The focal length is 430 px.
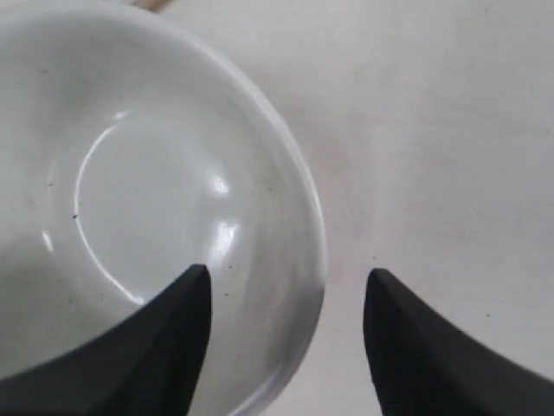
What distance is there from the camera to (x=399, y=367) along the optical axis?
9.1 cm

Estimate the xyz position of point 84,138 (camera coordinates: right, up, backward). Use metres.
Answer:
(-0.074, 0.020, -0.165)

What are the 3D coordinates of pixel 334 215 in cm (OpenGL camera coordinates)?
(2.2, -0.9, -16.3)

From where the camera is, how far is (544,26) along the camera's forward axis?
0.454ft

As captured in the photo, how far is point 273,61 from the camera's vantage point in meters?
0.15

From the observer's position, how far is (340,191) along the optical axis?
161mm

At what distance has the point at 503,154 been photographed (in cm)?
14.8

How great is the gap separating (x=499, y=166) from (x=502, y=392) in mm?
105

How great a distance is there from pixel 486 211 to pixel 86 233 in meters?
0.15

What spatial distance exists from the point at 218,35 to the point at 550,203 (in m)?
0.13

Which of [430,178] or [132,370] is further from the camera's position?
[430,178]

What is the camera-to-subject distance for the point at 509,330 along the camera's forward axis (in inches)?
6.31

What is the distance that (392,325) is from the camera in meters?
0.10

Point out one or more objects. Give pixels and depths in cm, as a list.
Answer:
- bowl (157, 191): 16.9 cm

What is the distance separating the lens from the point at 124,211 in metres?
0.17

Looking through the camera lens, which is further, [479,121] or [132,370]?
[479,121]

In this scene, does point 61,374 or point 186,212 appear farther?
point 186,212
